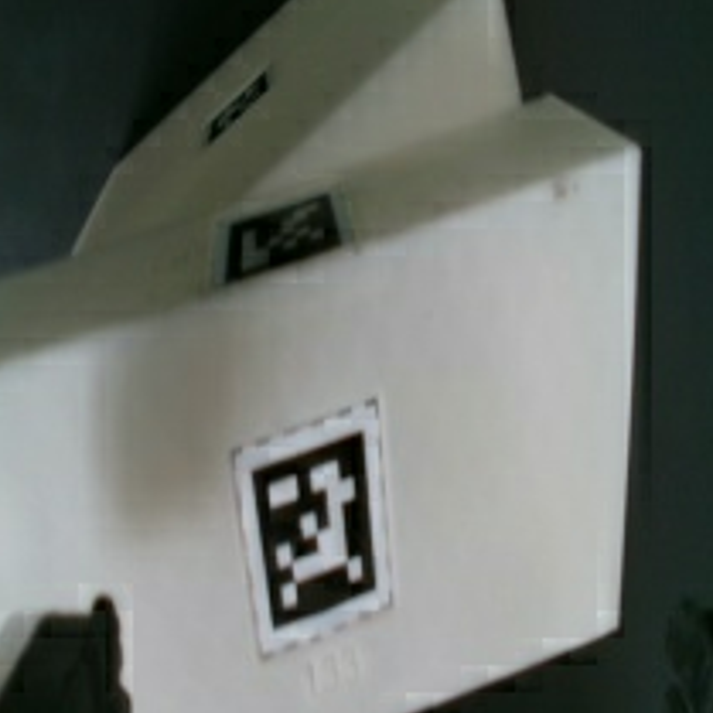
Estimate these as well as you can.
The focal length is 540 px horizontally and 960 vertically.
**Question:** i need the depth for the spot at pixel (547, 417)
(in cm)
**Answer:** 9.7 cm

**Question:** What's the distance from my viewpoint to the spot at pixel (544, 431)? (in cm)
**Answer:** 9.7 cm

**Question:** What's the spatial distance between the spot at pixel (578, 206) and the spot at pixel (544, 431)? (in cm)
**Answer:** 2.3 cm

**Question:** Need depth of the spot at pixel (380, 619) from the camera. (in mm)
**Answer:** 101 mm

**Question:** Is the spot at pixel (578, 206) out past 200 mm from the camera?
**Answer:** No

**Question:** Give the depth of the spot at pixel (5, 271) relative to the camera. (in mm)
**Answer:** 233 mm

